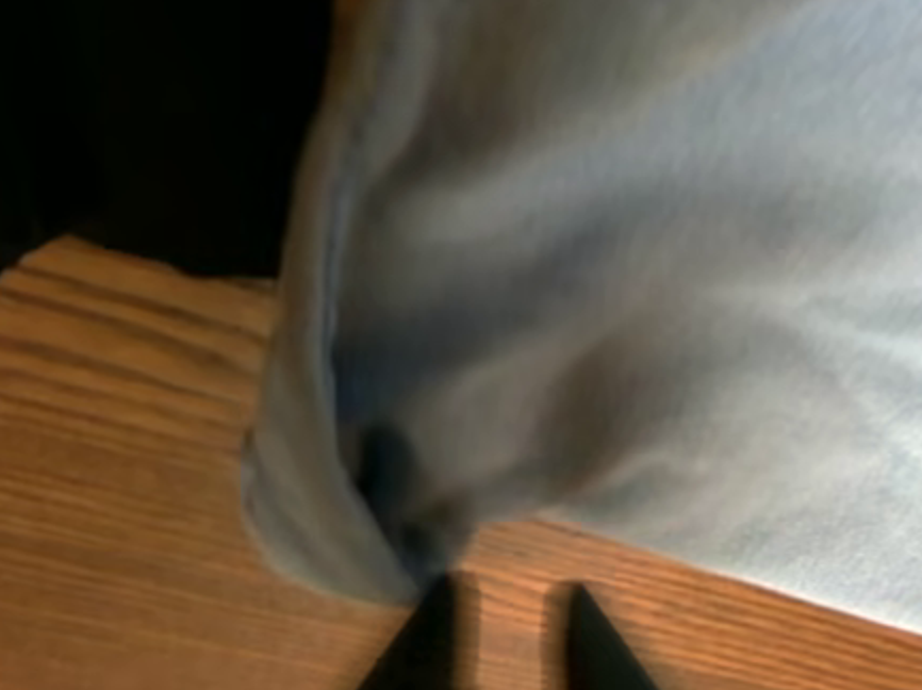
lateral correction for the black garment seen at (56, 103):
Left.
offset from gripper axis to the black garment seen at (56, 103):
4.8 centimeters to the left; 6.5 centimeters up.
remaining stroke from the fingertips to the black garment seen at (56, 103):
0.6 centimeters.
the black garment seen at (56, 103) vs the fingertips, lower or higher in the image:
Higher.
